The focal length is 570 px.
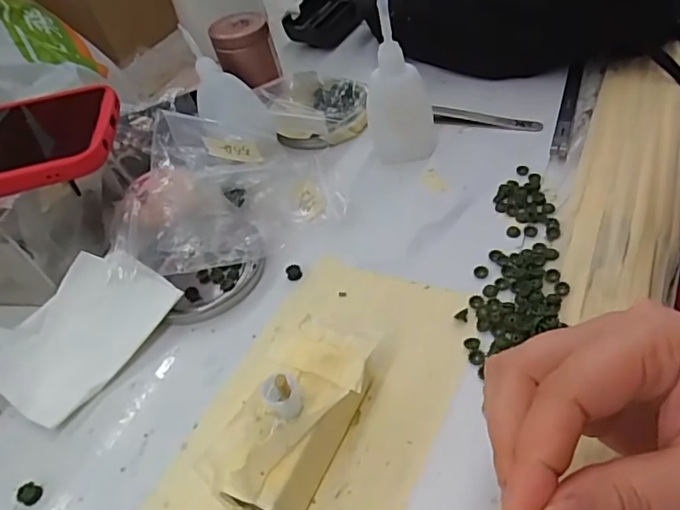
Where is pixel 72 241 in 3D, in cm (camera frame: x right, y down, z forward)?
(-15.6, -0.8, 36.1)

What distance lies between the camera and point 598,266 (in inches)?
11.52

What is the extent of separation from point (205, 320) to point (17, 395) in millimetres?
95

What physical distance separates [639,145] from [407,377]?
0.22 meters

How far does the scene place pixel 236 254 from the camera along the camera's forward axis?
0.35 metres

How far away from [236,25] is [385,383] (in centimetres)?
30.6

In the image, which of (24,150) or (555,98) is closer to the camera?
(555,98)

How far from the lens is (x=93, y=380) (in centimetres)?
31.6

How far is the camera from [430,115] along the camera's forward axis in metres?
0.41

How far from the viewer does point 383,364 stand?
28.5 centimetres

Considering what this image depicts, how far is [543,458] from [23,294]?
1.052 feet

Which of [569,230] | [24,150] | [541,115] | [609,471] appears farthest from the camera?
[24,150]

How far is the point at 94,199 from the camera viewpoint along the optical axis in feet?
1.24

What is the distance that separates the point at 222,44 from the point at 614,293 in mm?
332

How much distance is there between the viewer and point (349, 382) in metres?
0.25

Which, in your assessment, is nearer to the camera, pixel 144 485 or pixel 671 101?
pixel 144 485

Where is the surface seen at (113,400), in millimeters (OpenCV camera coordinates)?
(-112, 73, 308)

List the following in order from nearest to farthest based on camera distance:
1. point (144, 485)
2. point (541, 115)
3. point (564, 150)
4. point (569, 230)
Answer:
point (144, 485)
point (569, 230)
point (564, 150)
point (541, 115)

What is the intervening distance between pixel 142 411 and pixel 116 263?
0.282 feet

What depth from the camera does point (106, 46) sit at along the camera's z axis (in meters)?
0.56

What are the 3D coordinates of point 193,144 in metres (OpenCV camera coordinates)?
(-0.088, -0.068, 0.361)

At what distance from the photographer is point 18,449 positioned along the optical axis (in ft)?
0.99

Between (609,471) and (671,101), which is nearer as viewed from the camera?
(609,471)
